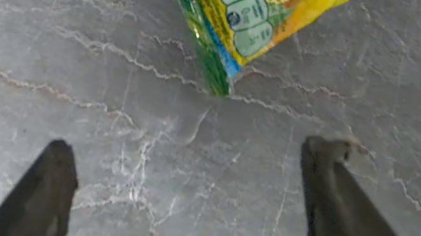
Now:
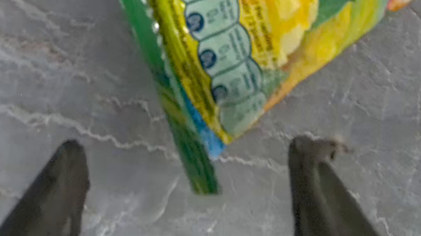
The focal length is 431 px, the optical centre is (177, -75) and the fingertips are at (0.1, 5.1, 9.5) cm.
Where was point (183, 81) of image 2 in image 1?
[205, 9]
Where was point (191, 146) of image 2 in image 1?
[209, 57]
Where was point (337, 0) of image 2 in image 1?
out of view
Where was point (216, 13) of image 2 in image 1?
out of view
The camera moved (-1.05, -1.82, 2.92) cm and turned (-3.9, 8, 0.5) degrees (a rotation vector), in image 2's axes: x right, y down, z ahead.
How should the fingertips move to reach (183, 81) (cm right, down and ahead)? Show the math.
Same point in image 1: (205, 9)
Lens distortion: small
Corrected for the turn = (205, 9) rotated by (3.9, -8, -0.5) degrees = (145, -21)
Disparity in y = -21 - 81 = -102 px
Pixels from centre = -21 - (-75) = 54 px
Depth = (focal length · move down - pixels from centre · move ahead) / disparity = (431 · (-1.82) - 54 · 2.92) / (-102) = (-784.42 - 157.68) / (-102) = -942.1 / (-102) = 9.2 cm
Right of the camera ≈ 0.1 cm
Down from the camera ≈ 3.1 cm
Offset = (right, down, depth) - fingertips = (0.1, 3.1, 9.2) - (0.1, 5.1, 9.5) = (0.0, -2.0, -0.3) cm
Is that point where the fingertips would close? no
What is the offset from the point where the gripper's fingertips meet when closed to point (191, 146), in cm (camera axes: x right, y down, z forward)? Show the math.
Same point in image 1: (209, 57)
Lens distortion: small
Corrected for the turn = (209, 57) rotated by (3.9, -8, -0.5) degrees = (150, 25)
Disparity in y = 25 - 146 = -121 px
Pixels from centre = 25 - (-75) = 100 px
Depth = (focal length · move down - pixels from centre · move ahead) / disparity = (431 · (-1.82) - 100 · 2.92) / (-121) = (-784.42 - 292) / (-121) = -1076.42 / (-121) = 8.9 cm
Right of the camera ≈ 0.3 cm
Down from the camera ≈ 4.3 cm
Offset = (right, down, depth) - fingertips = (0.3, 4.3, 8.9) - (0.1, 5.1, 9.5) = (0.2, -0.8, -0.6) cm
Is that point where the fingertips would close? yes
